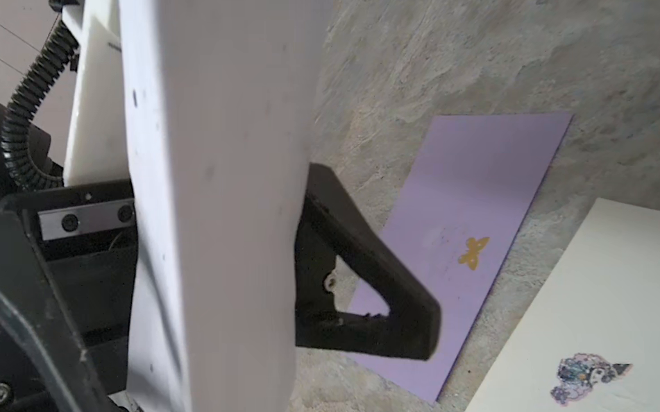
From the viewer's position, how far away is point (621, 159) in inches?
14.76

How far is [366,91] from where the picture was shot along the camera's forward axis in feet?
1.910

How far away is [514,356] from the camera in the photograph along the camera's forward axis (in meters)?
0.345

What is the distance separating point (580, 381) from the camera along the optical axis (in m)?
0.318

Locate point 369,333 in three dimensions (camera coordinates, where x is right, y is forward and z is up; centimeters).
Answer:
(1.0, 14.6, -3.7)

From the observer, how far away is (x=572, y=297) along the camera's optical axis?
1.131ft

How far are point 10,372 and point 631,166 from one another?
378 mm

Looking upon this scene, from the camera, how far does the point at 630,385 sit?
12.02 inches

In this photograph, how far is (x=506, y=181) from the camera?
413mm

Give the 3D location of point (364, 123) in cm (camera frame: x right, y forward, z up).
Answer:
(2.8, 55.7, 8.0)

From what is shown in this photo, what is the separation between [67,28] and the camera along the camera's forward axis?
139 millimetres

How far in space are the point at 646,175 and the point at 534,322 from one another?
106 mm

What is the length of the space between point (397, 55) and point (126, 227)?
18.23 inches

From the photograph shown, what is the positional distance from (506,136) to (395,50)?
19.5cm

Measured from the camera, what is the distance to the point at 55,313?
8.9cm

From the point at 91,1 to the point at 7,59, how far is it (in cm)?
62.6

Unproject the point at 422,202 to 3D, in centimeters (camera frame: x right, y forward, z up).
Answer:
(7.2, 45.2, -0.1)
